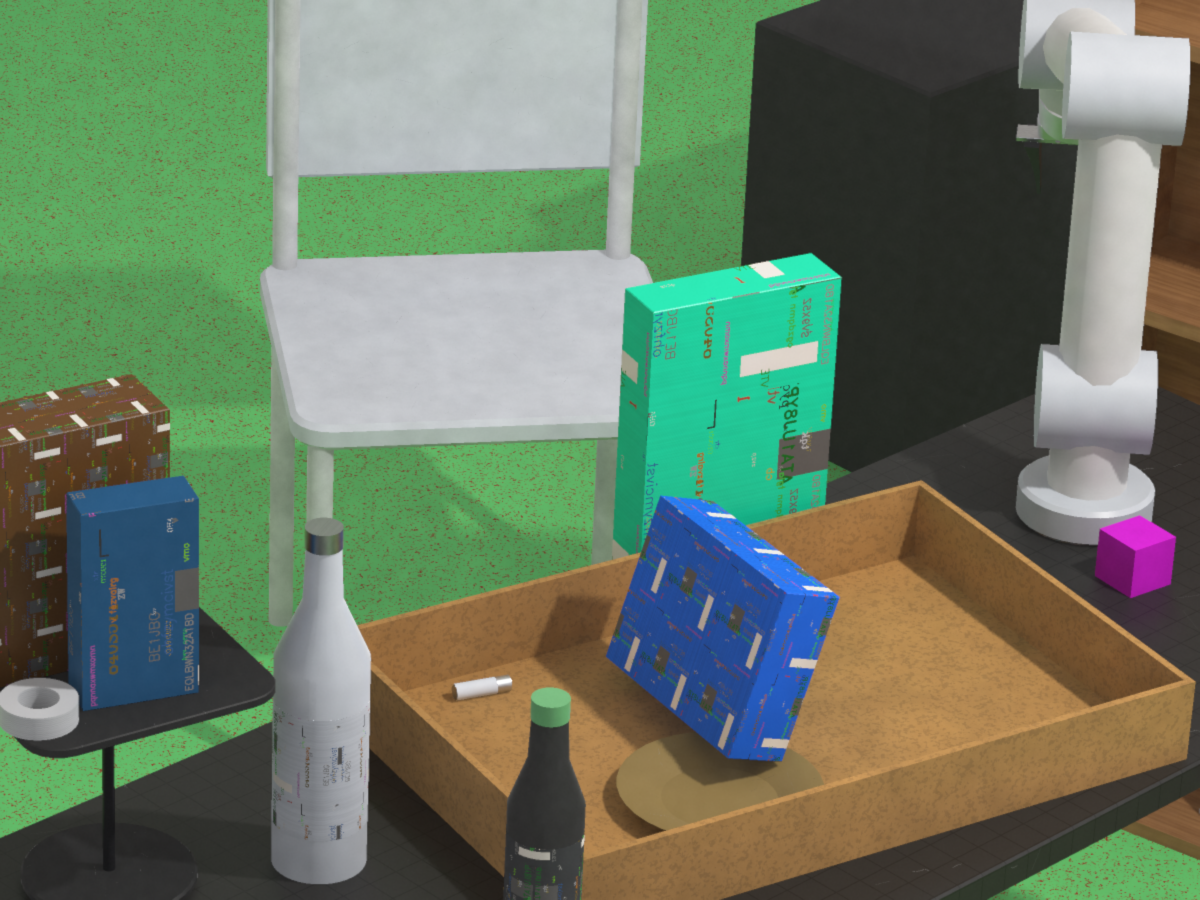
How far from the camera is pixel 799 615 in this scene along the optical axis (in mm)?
3829

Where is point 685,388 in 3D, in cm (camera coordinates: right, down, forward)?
(7.3, -5.3, 405.0)

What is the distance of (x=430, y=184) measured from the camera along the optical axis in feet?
21.738

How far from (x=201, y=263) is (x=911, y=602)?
2.377 m

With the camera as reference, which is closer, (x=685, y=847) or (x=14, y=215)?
(x=685, y=847)

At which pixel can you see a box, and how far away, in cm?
[133,592], 354.0 cm

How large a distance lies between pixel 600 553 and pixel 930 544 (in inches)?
52.90

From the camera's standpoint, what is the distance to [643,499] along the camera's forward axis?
408.3 centimetres

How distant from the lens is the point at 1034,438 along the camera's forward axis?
4295mm

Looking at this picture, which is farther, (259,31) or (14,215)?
(259,31)

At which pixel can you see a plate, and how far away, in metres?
[704, 780], 3.878 metres

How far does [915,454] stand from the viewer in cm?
442.6

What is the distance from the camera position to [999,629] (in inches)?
162.60

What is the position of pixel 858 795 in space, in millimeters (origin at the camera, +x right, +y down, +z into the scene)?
(206, 276, 3765)

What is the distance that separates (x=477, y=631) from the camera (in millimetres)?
4008

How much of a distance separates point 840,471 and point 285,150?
39.74 inches

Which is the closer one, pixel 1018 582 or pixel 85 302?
pixel 1018 582

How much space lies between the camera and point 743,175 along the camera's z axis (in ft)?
21.974

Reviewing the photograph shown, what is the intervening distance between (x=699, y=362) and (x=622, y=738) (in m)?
0.340
